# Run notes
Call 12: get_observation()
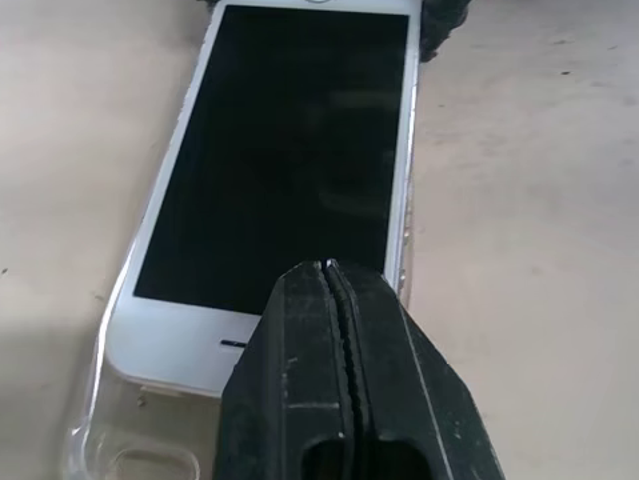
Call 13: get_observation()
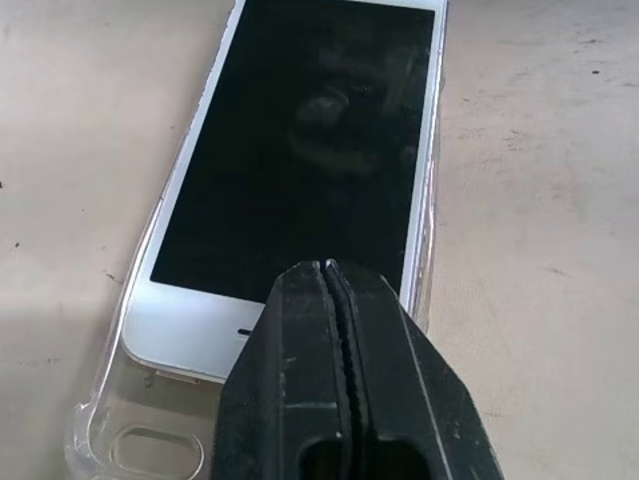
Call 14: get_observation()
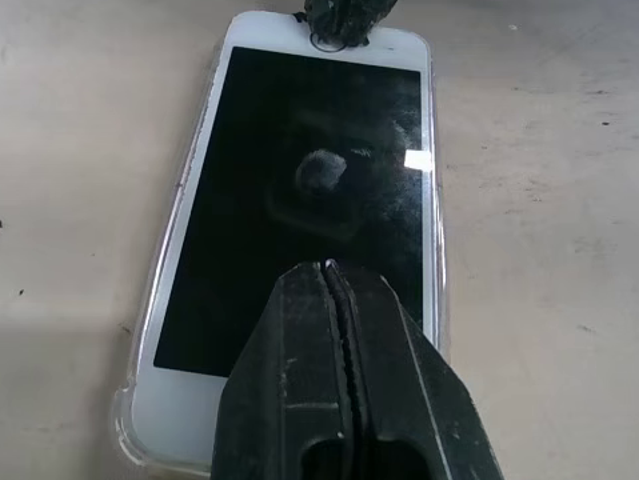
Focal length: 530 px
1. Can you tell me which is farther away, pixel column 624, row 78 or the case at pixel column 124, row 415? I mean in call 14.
pixel column 624, row 78
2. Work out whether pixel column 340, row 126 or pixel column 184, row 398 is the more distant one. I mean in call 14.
pixel column 340, row 126
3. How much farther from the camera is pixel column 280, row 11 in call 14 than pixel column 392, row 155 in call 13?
4 cm
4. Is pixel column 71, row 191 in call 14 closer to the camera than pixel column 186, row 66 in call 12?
yes
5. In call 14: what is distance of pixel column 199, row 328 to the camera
roughly 10 cm
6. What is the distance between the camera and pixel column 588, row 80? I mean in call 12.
roughly 15 cm
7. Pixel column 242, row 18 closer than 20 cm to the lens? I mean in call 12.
yes
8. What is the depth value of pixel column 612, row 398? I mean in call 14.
roughly 11 cm
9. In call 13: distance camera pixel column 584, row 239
roughly 12 cm
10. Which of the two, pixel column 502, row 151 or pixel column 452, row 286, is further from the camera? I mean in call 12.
pixel column 502, row 151
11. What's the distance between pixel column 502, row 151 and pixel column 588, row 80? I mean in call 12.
roughly 4 cm
